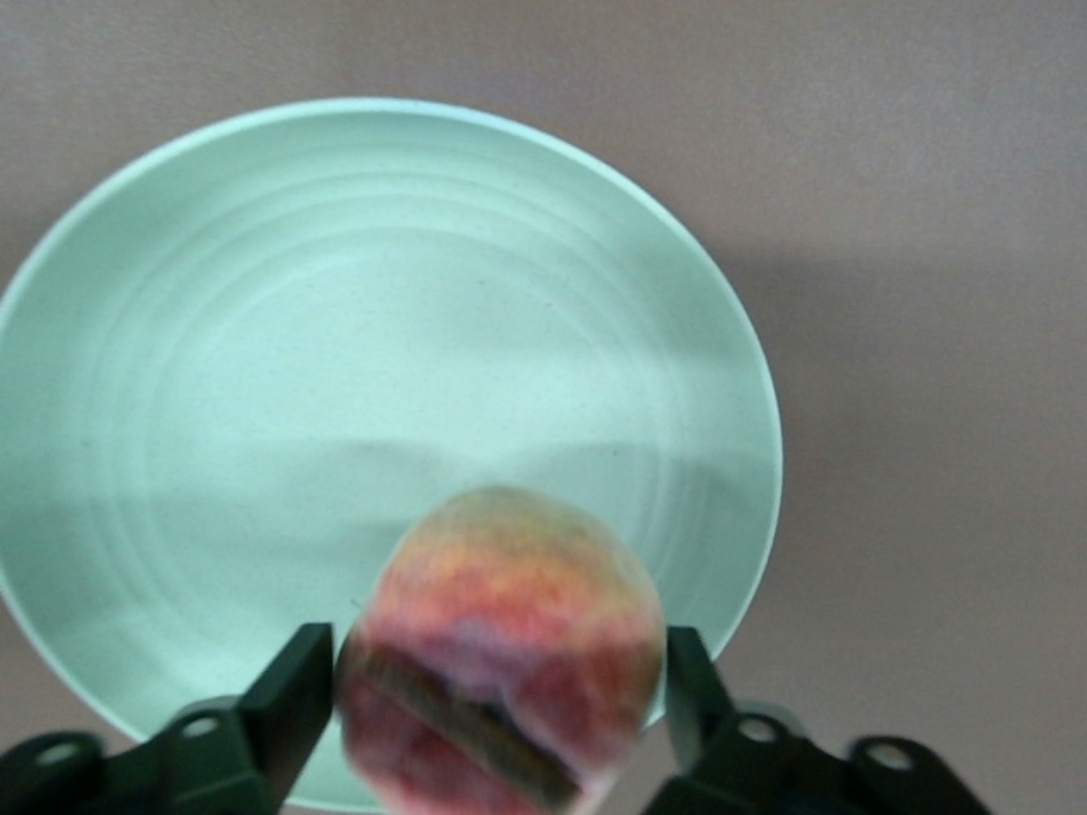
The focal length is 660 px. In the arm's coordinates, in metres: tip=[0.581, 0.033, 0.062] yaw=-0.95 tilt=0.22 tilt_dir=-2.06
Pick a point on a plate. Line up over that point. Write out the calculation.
Plate: pixel (330, 314)
Spot straight below the gripper: (504, 649)
Error right in the picture ≈ -0.044 m
Error up in the picture ≈ 0.077 m
Picture right, in the arm's axes = (cos(yaw), sin(yaw)) = (cos(-0.95), sin(-0.95)) = (0.582, -0.813)
Picture up, in the arm's axes = (-sin(yaw), cos(yaw)) = (0.813, 0.582)
Move = error right × picture right + error up × picture up = -0.044 × (0.582, -0.813) + 0.077 × (0.813, 0.582) = (0.037, 0.081) m
Target = tip + move = (0.581, 0.033) + (0.037, 0.081) = (0.618, 0.114) m
Length of the move = √(0.037² + 0.081²) = 0.089 m
Lined up before moving (within 0.02 m)? 0.089 ≥ 0.02, so no
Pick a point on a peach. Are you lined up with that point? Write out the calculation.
Peach: pixel (512, 598)
Spot straight below the gripper: (504, 649)
Error right in the picture ≈ 0.001 m
Error up in the picture ≈ 0.032 m
Picture right, in the arm's axes = (cos(yaw), sin(yaw)) = (cos(-0.95), sin(-0.95)) = (0.582, -0.813)
Picture up, in the arm's axes = (-sin(yaw), cos(yaw)) = (0.813, 0.582)
Move = error right × picture right + error up × picture up = 0.001 × (0.582, -0.813) + 0.032 × (0.813, 0.582) = (0.027, 0.018) m
Target = tip + move = (0.581, 0.033) + (0.027, 0.018) = (0.608, 0.051) m
Length of the move = √(0.027² + 0.018²) = 0.032 m
Lined up (within 0.02 m)? 0.032 ≥ 0.02, so no
